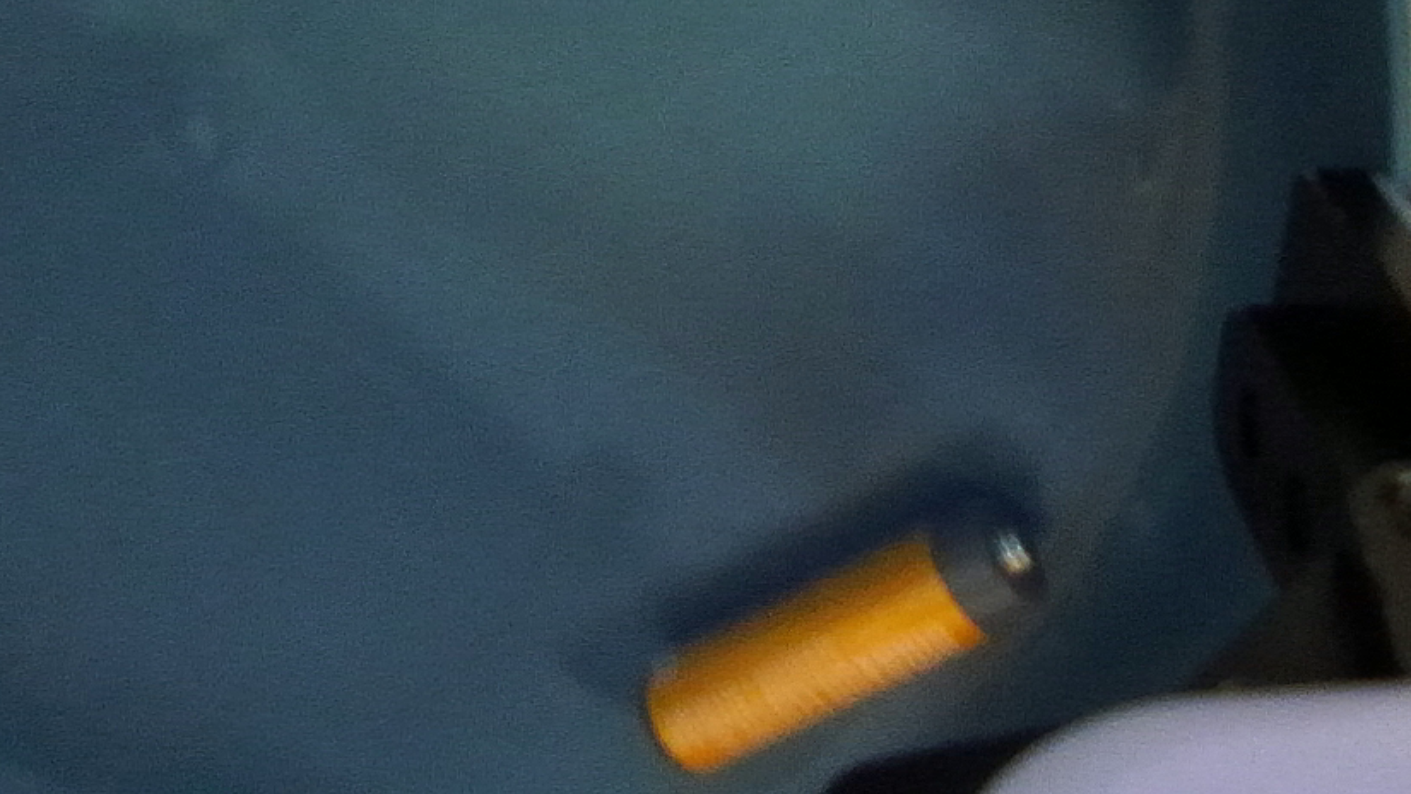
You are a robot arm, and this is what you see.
Q: How much distance separates the camera from the orange battery, in cm? No need to be exact. Answer in JSON.
A: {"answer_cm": 22}
Q: Along its longest axis, how long is the orange battery, in cm? No need to be exact. Answer in JSON.
A: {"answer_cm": 5}
